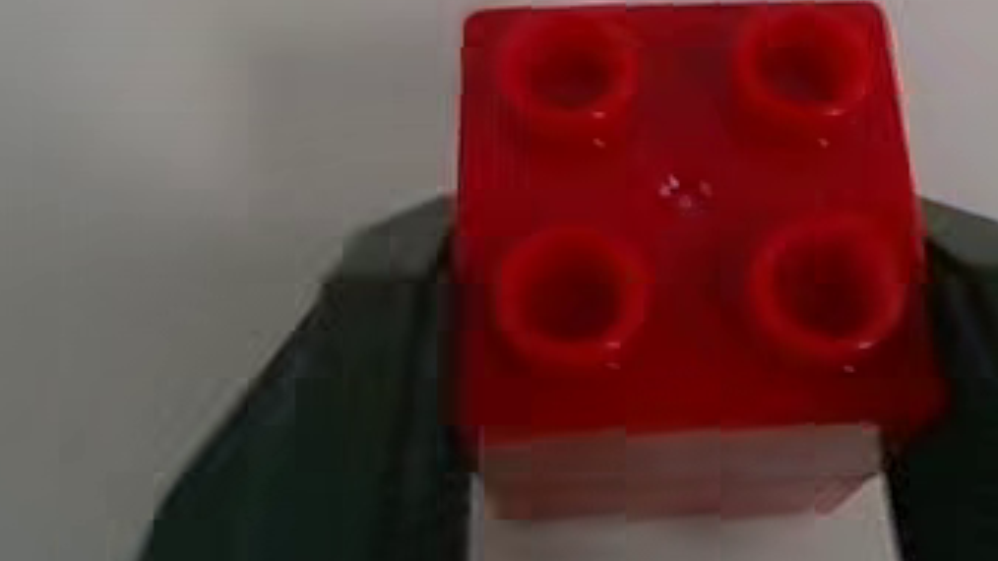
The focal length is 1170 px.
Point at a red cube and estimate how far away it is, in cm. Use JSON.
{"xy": [695, 332], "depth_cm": 7.7}
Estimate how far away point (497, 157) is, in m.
0.082
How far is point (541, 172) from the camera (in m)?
0.081
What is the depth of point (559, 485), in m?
0.091
